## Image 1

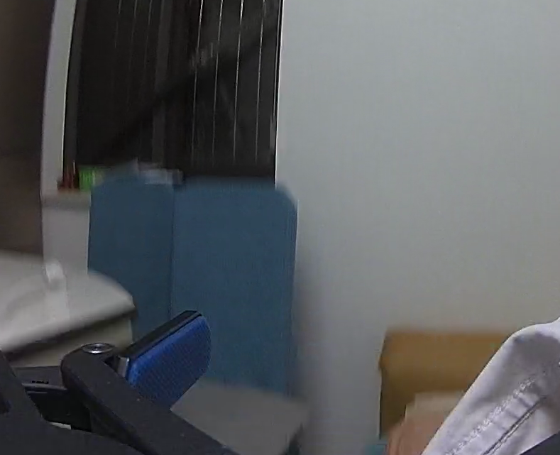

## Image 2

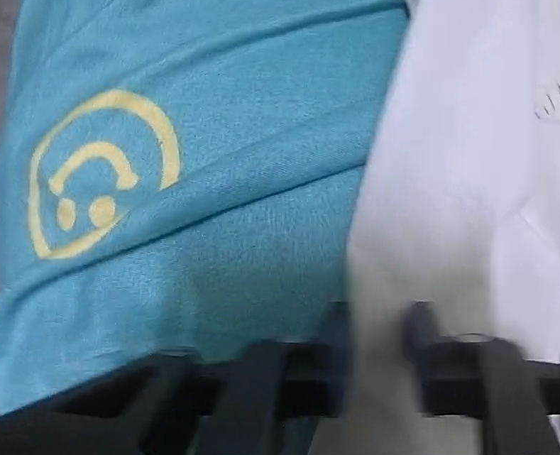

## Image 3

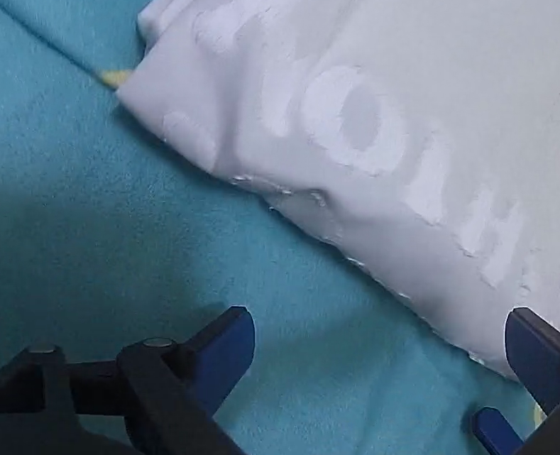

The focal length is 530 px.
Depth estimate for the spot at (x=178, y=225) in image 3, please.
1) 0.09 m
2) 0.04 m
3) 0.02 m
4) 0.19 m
4) 0.19 m

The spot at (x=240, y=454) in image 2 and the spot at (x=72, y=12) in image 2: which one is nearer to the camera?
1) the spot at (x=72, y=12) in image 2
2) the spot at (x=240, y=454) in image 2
2) the spot at (x=240, y=454) in image 2

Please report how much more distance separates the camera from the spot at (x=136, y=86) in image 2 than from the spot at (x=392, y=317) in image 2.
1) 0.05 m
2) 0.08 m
1) 0.05 m

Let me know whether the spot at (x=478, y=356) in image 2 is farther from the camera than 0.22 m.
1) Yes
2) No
2) No

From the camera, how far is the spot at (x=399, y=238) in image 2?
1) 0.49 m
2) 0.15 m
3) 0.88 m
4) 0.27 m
2) 0.15 m

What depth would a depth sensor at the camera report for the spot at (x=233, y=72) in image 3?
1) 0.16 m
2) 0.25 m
1) 0.16 m

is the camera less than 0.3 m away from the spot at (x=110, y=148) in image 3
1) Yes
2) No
1) Yes

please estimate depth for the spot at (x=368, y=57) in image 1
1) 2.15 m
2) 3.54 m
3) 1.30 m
3) 1.30 m

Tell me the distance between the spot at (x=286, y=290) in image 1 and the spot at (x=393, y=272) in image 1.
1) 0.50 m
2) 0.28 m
2) 0.28 m

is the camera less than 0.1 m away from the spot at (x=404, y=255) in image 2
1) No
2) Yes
1) No

